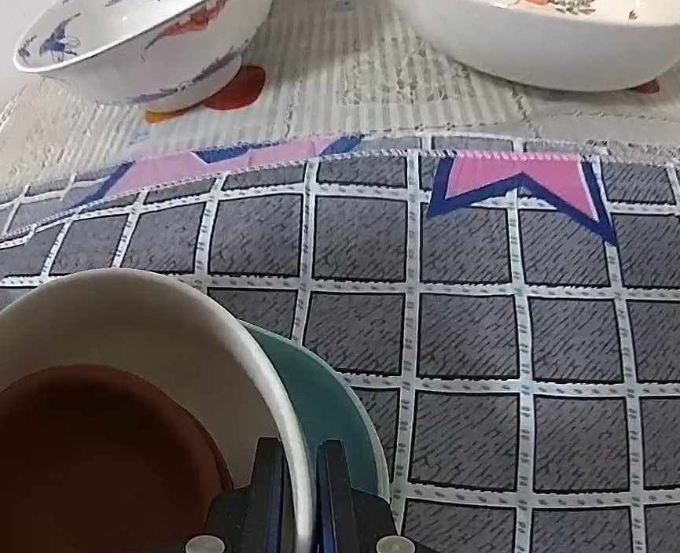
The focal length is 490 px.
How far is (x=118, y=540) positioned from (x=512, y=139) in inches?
8.36

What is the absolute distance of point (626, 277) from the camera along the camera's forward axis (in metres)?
0.17

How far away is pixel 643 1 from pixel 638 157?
137mm

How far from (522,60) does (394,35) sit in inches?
4.61

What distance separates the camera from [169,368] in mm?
129

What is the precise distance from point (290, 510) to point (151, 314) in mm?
65

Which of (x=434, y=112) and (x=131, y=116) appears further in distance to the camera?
(x=131, y=116)

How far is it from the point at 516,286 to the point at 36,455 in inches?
6.71

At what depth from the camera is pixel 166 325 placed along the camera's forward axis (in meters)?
0.12

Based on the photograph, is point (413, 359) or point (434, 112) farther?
point (434, 112)

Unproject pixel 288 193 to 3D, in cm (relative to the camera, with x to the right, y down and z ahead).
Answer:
(-2.1, -3.4, 19.6)

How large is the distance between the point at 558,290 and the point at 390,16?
228 mm

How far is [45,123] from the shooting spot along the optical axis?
31.8 cm

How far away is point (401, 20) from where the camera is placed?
29.5cm

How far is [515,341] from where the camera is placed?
166 mm

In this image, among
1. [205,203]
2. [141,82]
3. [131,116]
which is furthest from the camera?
[131,116]

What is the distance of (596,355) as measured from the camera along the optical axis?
0.16m

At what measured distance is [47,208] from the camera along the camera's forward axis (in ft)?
0.83

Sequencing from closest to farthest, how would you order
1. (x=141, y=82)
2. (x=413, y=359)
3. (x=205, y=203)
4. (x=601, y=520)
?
1. (x=601, y=520)
2. (x=413, y=359)
3. (x=205, y=203)
4. (x=141, y=82)

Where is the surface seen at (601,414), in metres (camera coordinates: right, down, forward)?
(0.093, 0.045, 0.148)

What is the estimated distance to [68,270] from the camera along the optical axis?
201 mm

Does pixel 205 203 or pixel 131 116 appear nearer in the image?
pixel 205 203

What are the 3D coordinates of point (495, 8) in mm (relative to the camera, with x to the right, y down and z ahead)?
(66, -113, 173)
